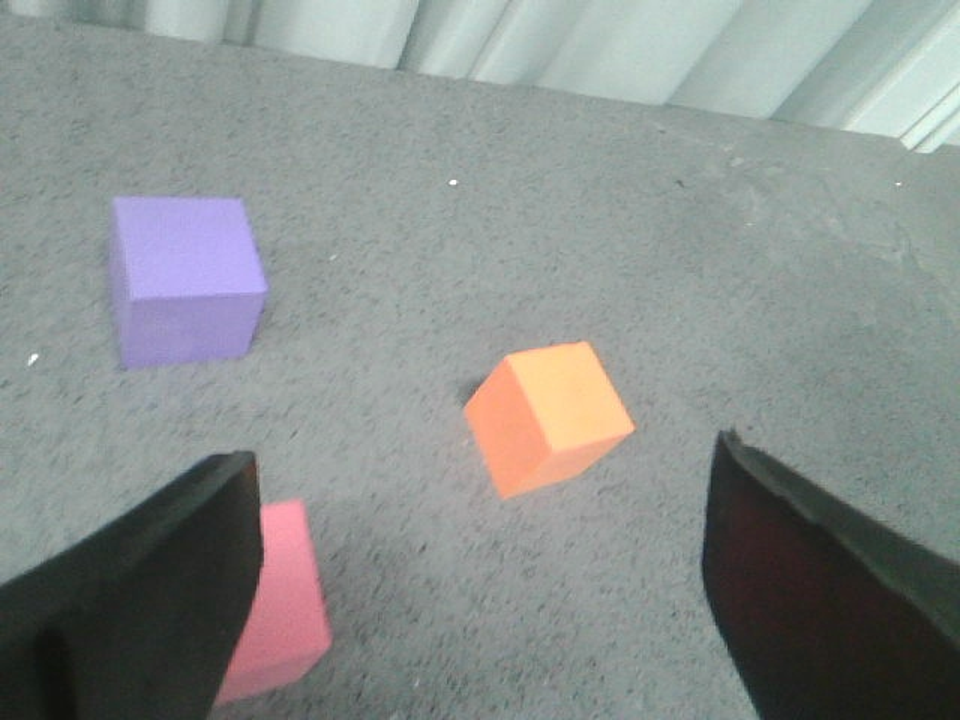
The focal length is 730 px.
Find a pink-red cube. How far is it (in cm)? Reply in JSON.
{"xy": [287, 606], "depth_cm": 28.2}
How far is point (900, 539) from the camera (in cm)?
8.1
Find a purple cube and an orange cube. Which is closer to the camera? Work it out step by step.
Purple cube: pixel (186, 281), depth: about 34.5 cm
Orange cube: pixel (546, 414), depth: about 38.1 cm
Compare the depths: 34.5 < 38.1
Answer: purple cube
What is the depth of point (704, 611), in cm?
42.2
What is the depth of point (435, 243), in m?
0.511
